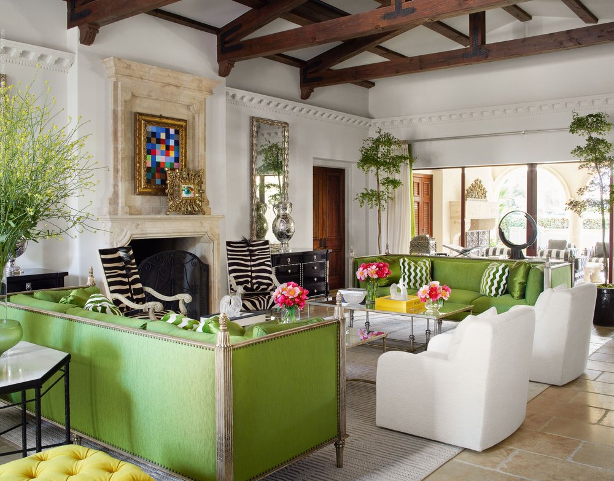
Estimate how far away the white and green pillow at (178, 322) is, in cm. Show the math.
Endpoints: (164, 315), (197, 328)
True size ≈ 18.6 cm
Size in the image = √((197 - 164)² + (328 - 315)²) = 35 px
Focal length ≈ 580 px
Distance from the camera = focal length · true size / size in the image = 580 · 18.6 / 35 = 308.2 cm
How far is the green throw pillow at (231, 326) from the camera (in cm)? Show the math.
Endpoints: (202, 327), (245, 331)
True size ≈ 21.1 cm
Size in the image = √((245 - 202)² + (331 - 327)²) = 43 px
Distance from the camera = focal length · true size / size in the image = 580 · 21.1 / 43 = 284.6 cm
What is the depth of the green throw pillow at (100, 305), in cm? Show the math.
Endpoints: (83, 306), (122, 314)
True size ≈ 23.8 cm
Size in the image = √((122 - 83)² + (314 - 306)²) = 40 px
Distance from the camera = focal length · true size / size in the image = 580 · 23.8 / 40 = 345.1 cm
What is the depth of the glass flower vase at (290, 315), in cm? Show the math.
Endpoints: (281, 315), (300, 315)
True size ≈ 14.3 cm
Size in the image = 300 - 281 = 19 px
Distance from the camera = focal length · true size / size in the image = 580 · 14.3 / 19 = 436.5 cm
